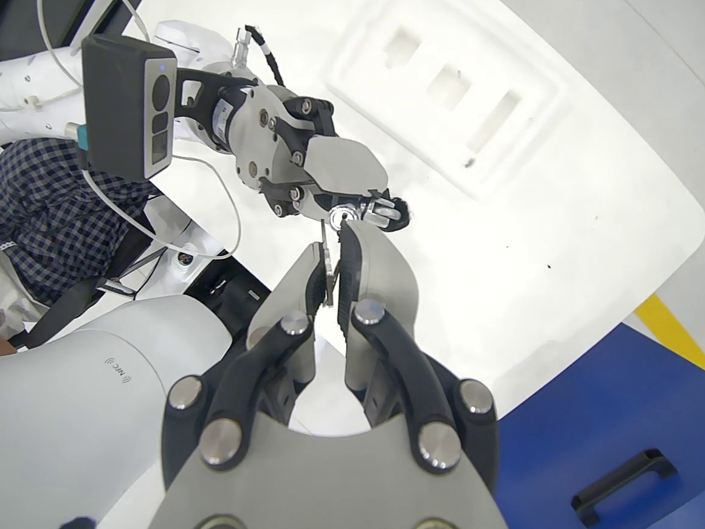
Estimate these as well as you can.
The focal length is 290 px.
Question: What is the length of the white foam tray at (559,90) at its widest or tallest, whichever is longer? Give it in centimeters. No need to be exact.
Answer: 34 centimeters

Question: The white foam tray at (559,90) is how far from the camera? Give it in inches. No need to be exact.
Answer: 16 inches

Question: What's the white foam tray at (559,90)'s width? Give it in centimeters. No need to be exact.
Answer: 23 centimeters

